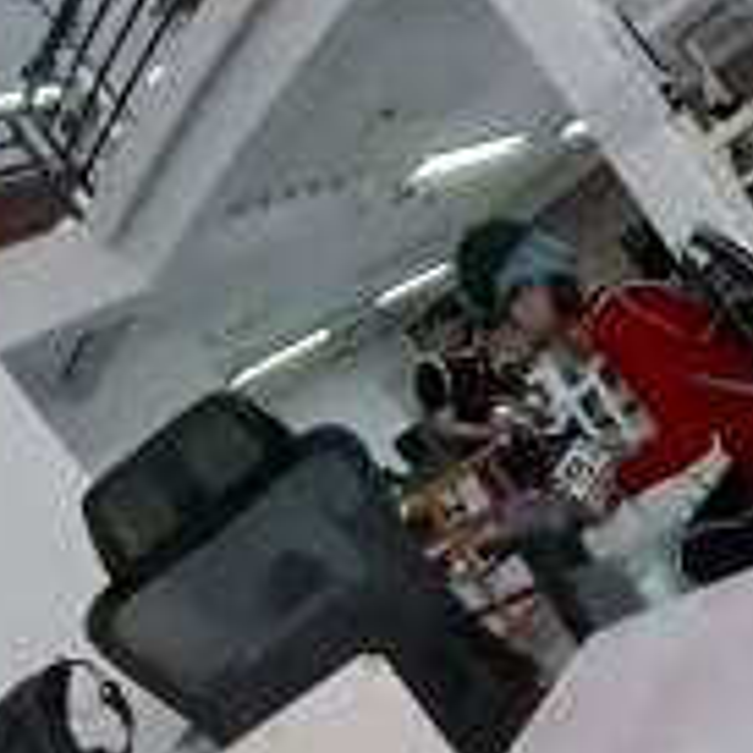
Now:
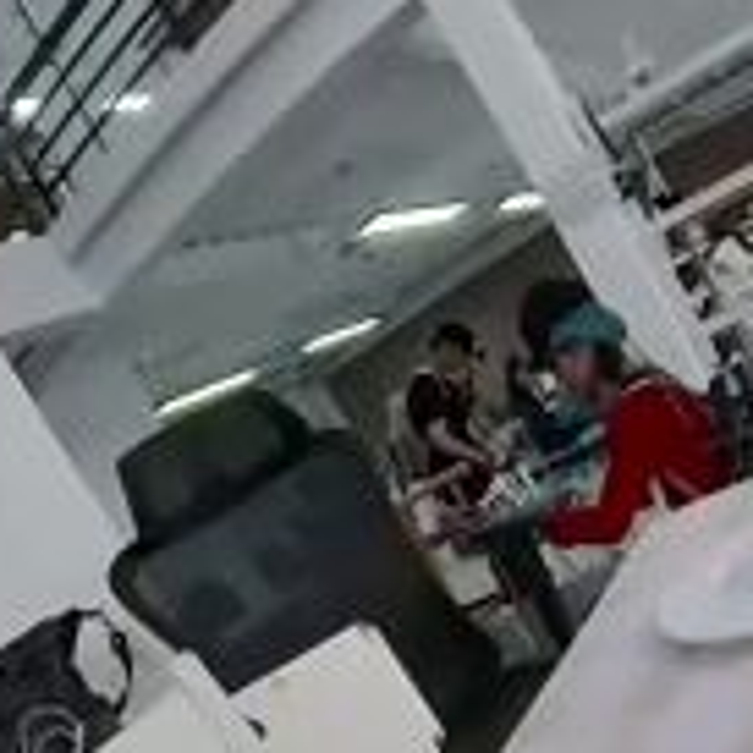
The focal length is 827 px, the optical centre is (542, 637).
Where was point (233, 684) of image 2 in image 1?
[227, 735]
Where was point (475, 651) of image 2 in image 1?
[505, 670]
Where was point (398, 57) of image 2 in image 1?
out of view
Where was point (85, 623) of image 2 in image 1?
[73, 674]
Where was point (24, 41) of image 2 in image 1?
[39, 24]
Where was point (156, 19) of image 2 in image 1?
out of view
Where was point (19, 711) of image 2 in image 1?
out of view
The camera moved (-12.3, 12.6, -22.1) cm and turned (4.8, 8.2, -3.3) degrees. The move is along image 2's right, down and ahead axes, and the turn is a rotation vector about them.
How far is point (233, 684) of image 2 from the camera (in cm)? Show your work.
Match in image 1: (227, 735)
Lens distortion: too large to triangulate
Estimated depth: about 127.9 cm
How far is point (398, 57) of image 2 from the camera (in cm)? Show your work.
Match in image 1: out of view, so can't triangulate
Estimated depth: about 289.9 cm
